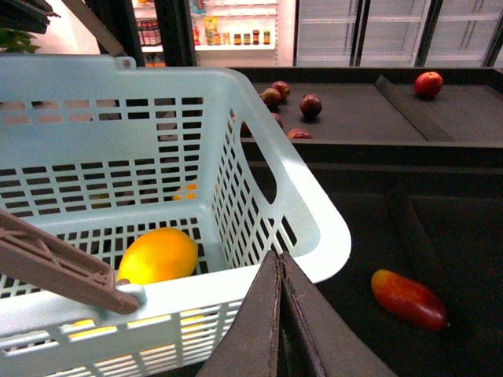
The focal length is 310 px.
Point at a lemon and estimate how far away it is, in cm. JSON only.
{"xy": [157, 254], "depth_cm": 30.7}
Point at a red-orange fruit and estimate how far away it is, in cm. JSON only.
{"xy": [408, 298], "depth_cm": 48.9}
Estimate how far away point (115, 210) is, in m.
0.407
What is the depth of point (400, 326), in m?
0.487
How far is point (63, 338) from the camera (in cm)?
15.9
